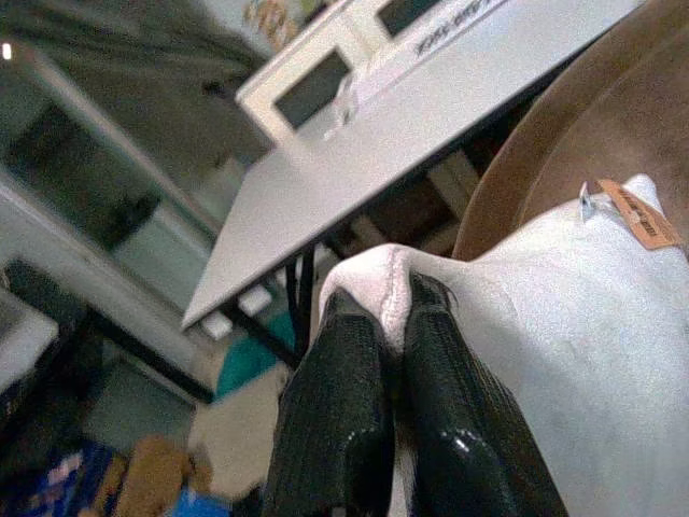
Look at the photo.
Find the depth of point column 661, row 233. [millimetres] Tell me briefly.
=> It's 199 mm away.
Point column 553, row 148 — depth (millimetres)? Tell me briefly.
=> The camera is 459 mm from point column 553, row 148.
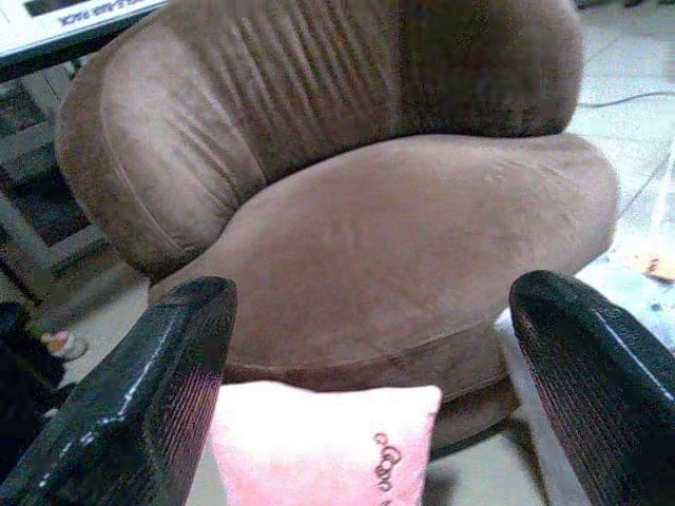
Find the depth of point column 320, row 480. [millimetres] Tell me briefly.
=> It's 449 mm away.
Point column 641, row 212 — depth (millimetres)? Tell me briefly.
=> The camera is 1062 mm from point column 641, row 212.
